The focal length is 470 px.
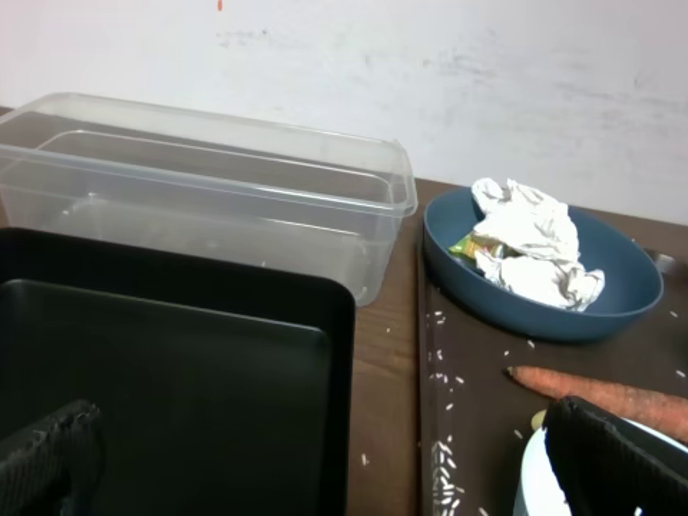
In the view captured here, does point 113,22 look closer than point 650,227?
Yes

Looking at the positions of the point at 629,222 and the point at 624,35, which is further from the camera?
the point at 629,222

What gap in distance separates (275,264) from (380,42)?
1.050 feet

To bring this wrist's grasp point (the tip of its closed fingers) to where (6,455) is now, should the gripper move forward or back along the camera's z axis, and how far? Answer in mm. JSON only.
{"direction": "back", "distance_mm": 26}

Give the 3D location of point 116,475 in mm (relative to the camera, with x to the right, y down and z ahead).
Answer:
(-116, 111, 231)

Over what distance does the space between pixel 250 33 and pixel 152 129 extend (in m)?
0.19

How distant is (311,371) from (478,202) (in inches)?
10.16

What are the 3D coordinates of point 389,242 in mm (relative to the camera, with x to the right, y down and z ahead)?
(32, -11, 339)

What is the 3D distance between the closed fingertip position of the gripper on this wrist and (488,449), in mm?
224

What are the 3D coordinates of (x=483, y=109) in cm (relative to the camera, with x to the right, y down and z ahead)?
(16.5, -17.6, 55.8)

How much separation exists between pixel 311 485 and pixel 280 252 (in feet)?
0.52

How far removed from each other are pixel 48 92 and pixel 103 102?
242 mm

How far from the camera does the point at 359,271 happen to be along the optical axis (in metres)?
0.35

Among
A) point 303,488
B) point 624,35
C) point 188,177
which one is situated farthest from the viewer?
point 624,35

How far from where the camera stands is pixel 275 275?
32.1 cm

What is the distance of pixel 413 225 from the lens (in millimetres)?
498

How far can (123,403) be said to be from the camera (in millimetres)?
265

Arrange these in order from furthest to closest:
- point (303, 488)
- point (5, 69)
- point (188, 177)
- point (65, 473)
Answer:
point (5, 69), point (188, 177), point (303, 488), point (65, 473)

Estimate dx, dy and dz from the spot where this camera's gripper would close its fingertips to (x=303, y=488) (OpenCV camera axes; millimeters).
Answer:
(-17, 87, 147)

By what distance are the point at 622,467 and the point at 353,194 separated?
37.6 centimetres

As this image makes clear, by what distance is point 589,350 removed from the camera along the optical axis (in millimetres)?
376

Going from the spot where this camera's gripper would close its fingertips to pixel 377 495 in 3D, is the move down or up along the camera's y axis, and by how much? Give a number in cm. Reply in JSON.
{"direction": "down", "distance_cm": 9.3}

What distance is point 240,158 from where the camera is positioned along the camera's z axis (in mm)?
430

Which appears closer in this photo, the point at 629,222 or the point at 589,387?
the point at 589,387

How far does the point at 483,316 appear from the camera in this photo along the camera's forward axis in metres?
0.38

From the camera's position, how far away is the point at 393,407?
29.8 centimetres

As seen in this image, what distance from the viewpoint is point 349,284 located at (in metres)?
0.36
